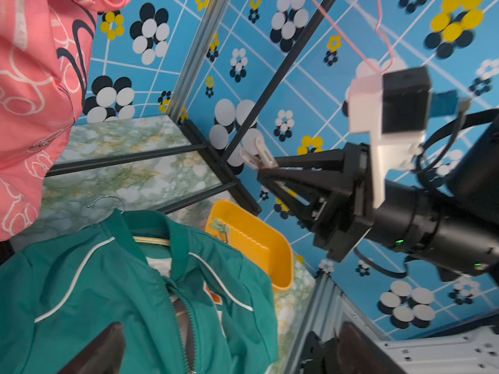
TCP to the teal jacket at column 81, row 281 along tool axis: 14.1cm
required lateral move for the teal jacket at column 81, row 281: left
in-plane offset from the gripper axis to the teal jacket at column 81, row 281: left: 16.6cm and down: 11.2cm
